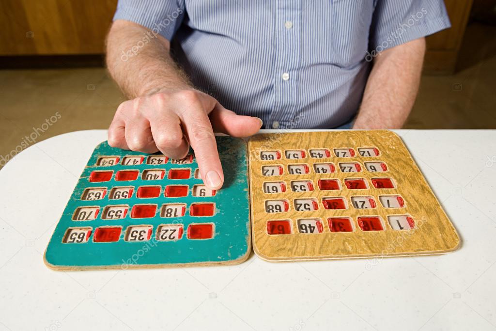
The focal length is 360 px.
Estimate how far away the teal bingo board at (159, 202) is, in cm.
43.3
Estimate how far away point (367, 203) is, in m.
0.456
